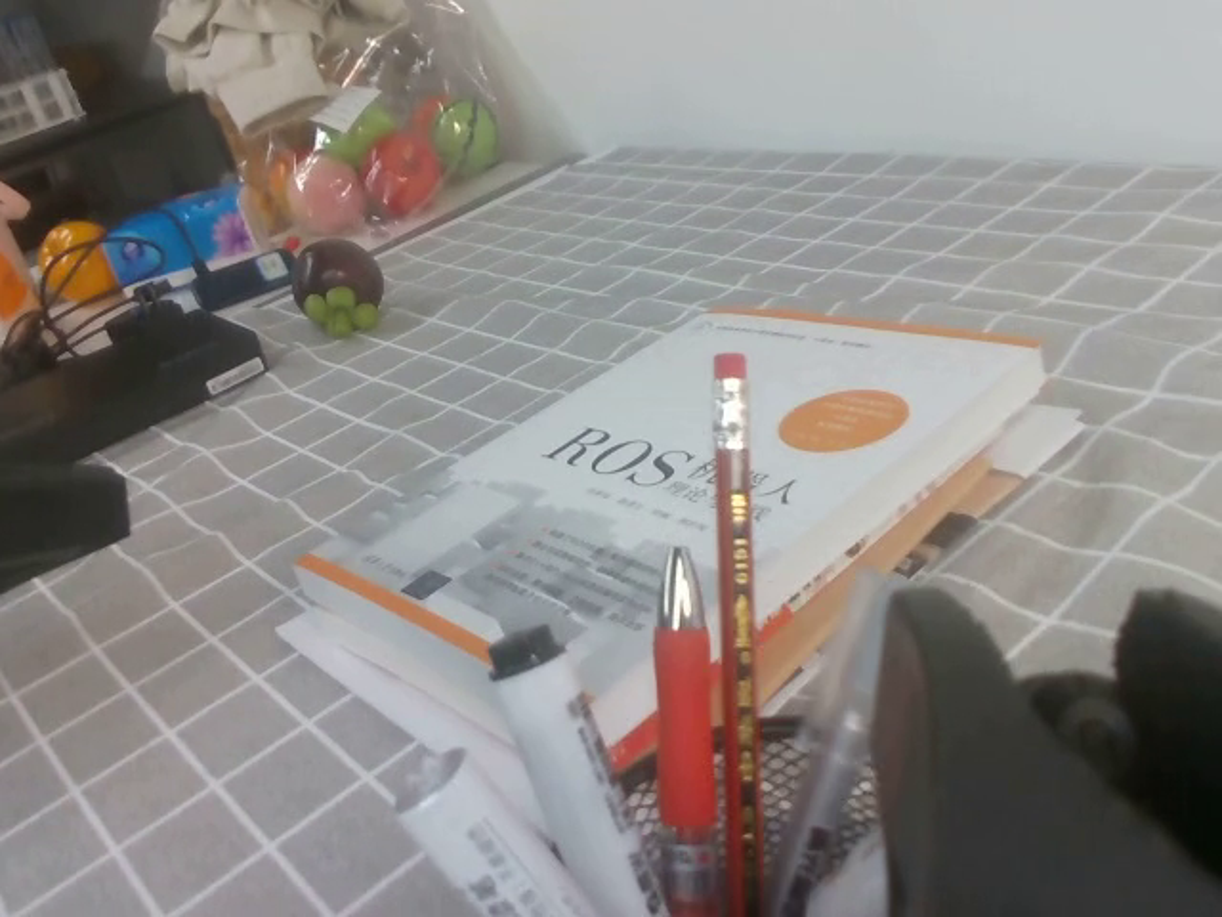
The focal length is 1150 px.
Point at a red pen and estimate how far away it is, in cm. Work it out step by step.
Location: (680, 639)
Opposite edges: (658, 733), (710, 731)
Apparent size = sqrt((710 - 658)^2 + (733 - 731)^2) = 52 px
Physical size ≈ 1.1 cm
Distance = focal length * physical size / apparent size = 1150 * 1.1 / 52 = 24.3 cm
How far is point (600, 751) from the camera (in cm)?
21.2
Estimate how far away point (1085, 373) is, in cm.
52.8
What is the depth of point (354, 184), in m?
1.12
